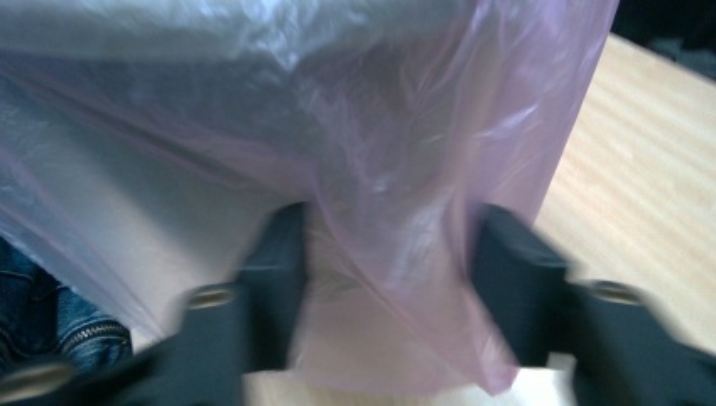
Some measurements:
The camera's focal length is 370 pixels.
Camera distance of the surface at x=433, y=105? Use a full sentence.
The surface at x=433, y=105 has a depth from the camera of 8.3 cm.
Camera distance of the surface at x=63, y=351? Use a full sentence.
The surface at x=63, y=351 has a depth from the camera of 23.0 cm.
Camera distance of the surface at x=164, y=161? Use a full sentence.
The surface at x=164, y=161 has a depth from the camera of 9.0 cm.
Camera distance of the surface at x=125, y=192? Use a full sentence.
The surface at x=125, y=192 has a depth from the camera of 9.7 cm.
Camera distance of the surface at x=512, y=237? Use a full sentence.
The surface at x=512, y=237 has a depth from the camera of 8.1 cm.
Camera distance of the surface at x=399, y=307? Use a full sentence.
The surface at x=399, y=307 has a depth from the camera of 11.9 cm.
